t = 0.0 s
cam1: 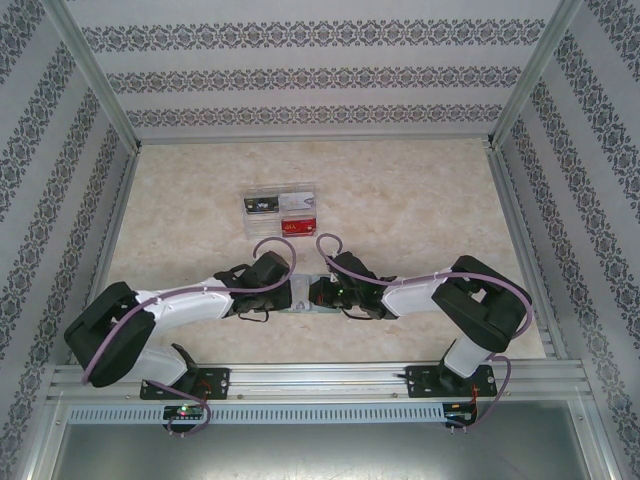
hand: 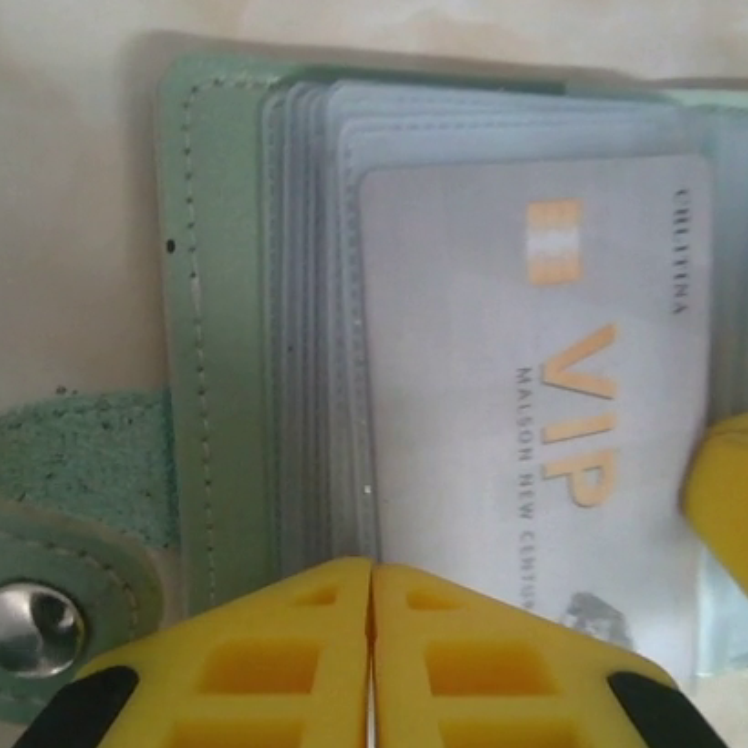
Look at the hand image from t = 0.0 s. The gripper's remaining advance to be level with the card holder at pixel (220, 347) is 1 cm.
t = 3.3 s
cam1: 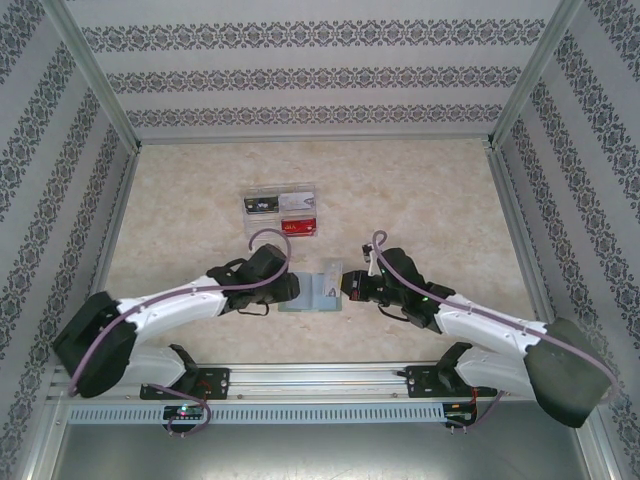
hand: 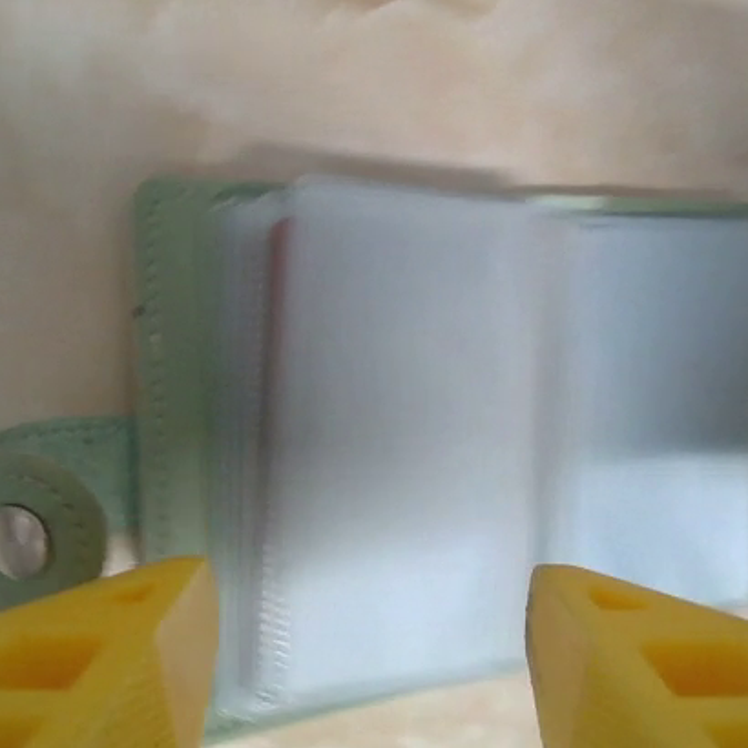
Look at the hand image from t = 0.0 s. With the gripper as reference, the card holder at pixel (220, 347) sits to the left.
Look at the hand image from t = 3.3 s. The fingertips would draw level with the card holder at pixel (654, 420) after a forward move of 7 cm.
